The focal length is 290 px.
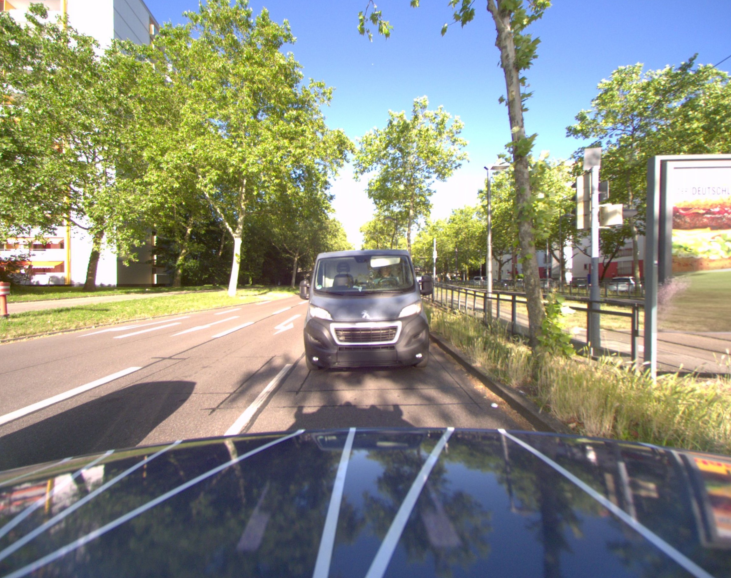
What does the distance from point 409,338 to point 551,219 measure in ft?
8.60

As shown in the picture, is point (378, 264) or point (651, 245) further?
point (378, 264)

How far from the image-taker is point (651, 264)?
11.1 feet

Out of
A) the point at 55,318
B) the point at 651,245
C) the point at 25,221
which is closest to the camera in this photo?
the point at 651,245

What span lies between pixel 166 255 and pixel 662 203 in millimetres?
44217

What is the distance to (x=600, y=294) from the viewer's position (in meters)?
5.68

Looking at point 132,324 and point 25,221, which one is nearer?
point 132,324

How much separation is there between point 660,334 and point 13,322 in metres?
16.4

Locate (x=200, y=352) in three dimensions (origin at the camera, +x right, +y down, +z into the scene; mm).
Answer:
(-4224, 1592, 7181)

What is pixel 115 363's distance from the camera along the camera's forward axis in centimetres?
621

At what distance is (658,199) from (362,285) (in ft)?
15.1

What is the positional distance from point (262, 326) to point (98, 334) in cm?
538

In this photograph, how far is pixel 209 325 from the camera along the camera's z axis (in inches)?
449

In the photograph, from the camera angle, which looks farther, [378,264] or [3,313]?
[3,313]

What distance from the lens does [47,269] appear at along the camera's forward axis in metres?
33.6

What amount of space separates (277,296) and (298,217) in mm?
7987

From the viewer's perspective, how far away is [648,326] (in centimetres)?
342

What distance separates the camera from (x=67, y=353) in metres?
7.01

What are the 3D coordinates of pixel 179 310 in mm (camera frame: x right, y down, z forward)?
(-9901, 1135, 14815)

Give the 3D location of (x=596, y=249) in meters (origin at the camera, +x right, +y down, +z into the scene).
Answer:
(4.32, -0.75, 5.66)

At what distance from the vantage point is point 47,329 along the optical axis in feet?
30.0

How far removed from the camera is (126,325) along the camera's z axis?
11.3m

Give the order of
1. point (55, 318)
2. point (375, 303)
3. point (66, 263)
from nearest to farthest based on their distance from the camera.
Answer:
1. point (375, 303)
2. point (55, 318)
3. point (66, 263)
